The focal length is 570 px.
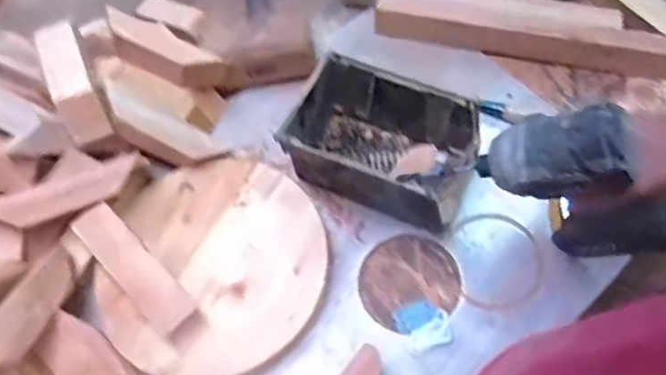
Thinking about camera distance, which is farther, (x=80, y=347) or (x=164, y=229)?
(x=164, y=229)

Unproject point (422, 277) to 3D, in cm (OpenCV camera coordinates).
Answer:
(10.2, 9.9, 64.1)

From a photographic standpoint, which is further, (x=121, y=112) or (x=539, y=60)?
(x=539, y=60)

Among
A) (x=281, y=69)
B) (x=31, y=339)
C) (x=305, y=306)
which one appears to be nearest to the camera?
(x=31, y=339)

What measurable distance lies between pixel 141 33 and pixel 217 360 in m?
0.389

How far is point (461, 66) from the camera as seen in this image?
30.52 inches

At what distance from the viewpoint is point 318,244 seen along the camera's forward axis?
2.088 feet

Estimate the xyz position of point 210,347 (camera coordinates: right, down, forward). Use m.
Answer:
(-0.119, 0.157, 0.599)

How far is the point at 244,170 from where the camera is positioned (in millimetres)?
683

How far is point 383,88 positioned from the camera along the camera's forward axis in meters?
0.644

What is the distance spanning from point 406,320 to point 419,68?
14.21 inches

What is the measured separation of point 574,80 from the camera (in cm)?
72.6

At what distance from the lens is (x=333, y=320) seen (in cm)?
61.6

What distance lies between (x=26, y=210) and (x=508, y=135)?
1.611 feet

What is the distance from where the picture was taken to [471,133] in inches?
25.53

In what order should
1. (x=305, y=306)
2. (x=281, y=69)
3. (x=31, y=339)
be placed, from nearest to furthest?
1. (x=31, y=339)
2. (x=305, y=306)
3. (x=281, y=69)

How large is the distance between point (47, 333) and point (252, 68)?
1.234ft

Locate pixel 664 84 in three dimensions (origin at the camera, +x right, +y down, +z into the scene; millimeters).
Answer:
(448, -139, 725)

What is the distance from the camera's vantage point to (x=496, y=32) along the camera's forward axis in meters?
0.734

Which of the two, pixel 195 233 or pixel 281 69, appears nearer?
pixel 195 233

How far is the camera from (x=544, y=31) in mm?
718

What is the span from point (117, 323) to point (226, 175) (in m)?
0.190

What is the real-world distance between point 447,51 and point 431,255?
0.298 metres
